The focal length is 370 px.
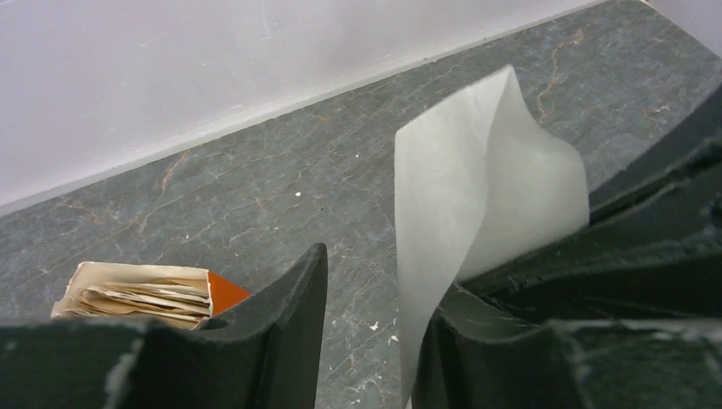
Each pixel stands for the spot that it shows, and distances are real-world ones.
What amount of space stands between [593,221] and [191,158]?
57.1 cm

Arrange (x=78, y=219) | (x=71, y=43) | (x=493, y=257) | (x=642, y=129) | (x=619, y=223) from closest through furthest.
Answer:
(x=619, y=223)
(x=493, y=257)
(x=71, y=43)
(x=642, y=129)
(x=78, y=219)

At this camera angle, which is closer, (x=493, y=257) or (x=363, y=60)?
(x=493, y=257)

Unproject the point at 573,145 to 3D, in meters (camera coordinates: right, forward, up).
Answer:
(0.275, 0.488, 0.081)

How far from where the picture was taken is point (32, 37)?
0.41 meters

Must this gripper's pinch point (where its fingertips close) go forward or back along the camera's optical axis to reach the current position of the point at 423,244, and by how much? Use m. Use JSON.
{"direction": "back", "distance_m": 0.049}

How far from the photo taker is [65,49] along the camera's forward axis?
1.401 ft

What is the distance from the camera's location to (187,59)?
485 mm

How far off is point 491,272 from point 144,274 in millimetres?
332

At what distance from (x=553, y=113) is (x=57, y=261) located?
71.5 centimetres

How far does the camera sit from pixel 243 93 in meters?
0.55

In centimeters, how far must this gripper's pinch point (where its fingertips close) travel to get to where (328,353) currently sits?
29.2

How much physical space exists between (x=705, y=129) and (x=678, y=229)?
0.02 m

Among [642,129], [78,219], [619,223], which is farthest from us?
[78,219]

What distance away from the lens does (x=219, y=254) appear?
18.64 inches

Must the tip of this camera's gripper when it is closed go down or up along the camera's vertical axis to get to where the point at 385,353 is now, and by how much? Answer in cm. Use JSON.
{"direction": "down", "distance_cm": 14.0}

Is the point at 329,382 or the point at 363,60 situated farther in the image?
the point at 363,60

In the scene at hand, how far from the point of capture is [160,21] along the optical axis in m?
0.44

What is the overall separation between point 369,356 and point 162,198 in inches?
14.42

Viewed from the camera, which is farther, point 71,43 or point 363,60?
point 363,60

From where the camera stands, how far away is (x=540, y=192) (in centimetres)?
8.9

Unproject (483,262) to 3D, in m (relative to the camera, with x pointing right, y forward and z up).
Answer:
(0.033, 0.104, -0.016)

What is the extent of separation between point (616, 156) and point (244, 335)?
541mm

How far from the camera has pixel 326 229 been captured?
1.546 ft

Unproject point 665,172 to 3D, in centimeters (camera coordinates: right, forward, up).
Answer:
(6.2, 7.5, 0.7)

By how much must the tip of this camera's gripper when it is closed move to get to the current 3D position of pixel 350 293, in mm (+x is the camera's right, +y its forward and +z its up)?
(-17, 280, -84)

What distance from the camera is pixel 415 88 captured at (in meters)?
0.57
